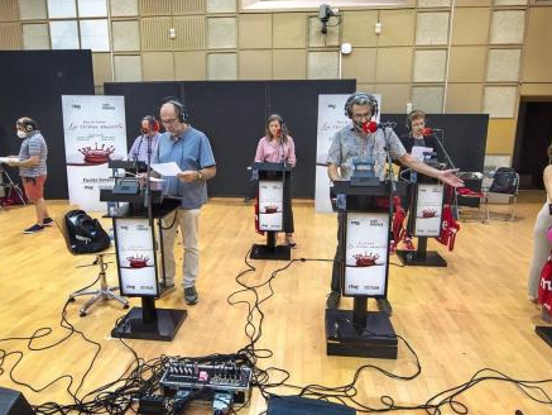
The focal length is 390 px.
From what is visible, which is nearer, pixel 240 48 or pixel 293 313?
pixel 293 313

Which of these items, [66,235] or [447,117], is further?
[447,117]

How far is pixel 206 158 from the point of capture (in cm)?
327

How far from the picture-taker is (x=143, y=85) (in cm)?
786

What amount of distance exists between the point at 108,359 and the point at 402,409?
6.48 ft

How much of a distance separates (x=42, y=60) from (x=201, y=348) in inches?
279

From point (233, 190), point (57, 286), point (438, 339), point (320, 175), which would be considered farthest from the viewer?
point (233, 190)

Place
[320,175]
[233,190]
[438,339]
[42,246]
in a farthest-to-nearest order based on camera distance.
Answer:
[233,190], [320,175], [42,246], [438,339]

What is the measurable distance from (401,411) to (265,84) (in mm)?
6541

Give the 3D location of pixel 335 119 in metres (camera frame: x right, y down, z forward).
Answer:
(0.99, -1.47, 6.51)

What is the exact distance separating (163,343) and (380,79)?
22.2 feet

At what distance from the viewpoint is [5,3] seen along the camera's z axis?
819 cm

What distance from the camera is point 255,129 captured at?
7854 mm

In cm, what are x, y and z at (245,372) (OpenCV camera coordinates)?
(-19, 101, 240)

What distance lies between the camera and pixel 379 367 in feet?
8.77

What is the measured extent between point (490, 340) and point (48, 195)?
8156 millimetres

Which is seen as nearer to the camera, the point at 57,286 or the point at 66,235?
the point at 66,235

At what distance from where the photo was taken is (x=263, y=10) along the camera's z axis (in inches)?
305

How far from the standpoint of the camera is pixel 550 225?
3.22m

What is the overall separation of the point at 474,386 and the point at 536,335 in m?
1.02

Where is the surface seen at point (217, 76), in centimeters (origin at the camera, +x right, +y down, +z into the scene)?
(-123, -277, 820)

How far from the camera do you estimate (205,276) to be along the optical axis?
4.22 meters

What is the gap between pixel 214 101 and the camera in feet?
25.8
